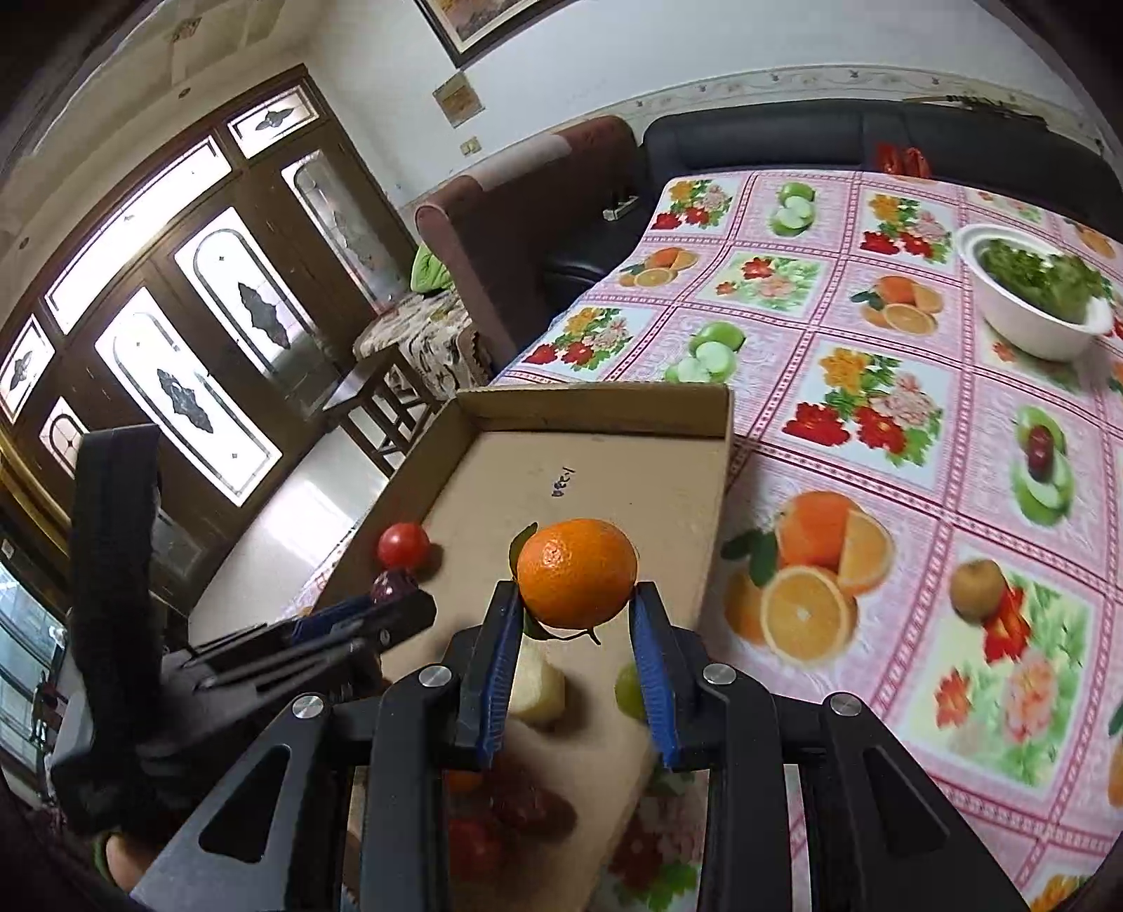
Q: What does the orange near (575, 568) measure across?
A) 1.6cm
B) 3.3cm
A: B
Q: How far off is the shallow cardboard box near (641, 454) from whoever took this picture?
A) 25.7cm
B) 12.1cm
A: A
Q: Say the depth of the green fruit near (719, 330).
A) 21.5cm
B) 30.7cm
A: B
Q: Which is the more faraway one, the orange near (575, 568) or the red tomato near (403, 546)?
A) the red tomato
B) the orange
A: A
